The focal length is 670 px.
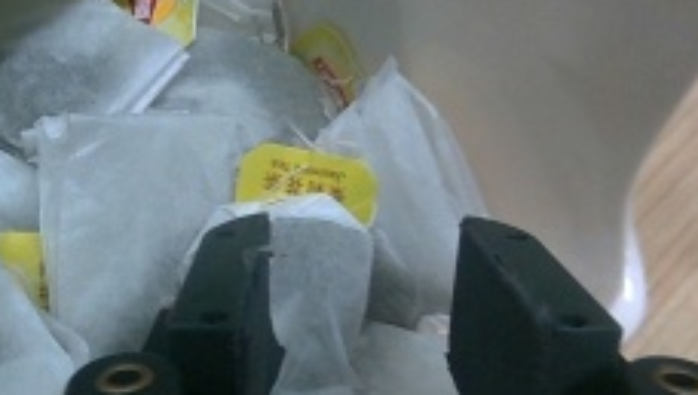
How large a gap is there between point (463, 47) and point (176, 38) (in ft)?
0.211

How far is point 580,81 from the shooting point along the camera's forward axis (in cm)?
11.9

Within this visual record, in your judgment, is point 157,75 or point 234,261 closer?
point 234,261

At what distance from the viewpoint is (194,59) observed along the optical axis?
153mm

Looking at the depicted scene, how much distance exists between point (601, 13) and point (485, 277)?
0.161 feet

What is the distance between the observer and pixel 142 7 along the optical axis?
6.02 inches

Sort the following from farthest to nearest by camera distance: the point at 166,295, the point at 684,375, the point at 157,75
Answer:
the point at 157,75, the point at 166,295, the point at 684,375

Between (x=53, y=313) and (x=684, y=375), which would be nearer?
(x=684, y=375)

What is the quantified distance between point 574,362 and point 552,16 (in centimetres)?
6.5

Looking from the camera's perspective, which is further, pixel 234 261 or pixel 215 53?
pixel 215 53

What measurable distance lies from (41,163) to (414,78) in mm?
80

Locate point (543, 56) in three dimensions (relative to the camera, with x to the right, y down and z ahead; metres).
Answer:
(0.034, -0.025, 0.122)

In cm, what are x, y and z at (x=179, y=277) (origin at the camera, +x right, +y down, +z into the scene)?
(-3.1, 1.5, 11.9)

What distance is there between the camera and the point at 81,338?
0.111 m

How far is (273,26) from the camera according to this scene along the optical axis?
17.0cm

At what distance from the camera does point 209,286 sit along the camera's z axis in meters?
0.079

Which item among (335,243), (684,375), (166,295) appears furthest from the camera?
(166,295)

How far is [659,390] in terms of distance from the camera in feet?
0.229

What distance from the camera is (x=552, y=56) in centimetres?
12.1

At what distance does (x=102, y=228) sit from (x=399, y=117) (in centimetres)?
6.1

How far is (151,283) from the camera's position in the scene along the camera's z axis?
118 millimetres

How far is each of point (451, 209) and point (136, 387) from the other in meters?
0.081

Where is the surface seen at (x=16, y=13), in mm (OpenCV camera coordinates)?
(-70, -39, 138)
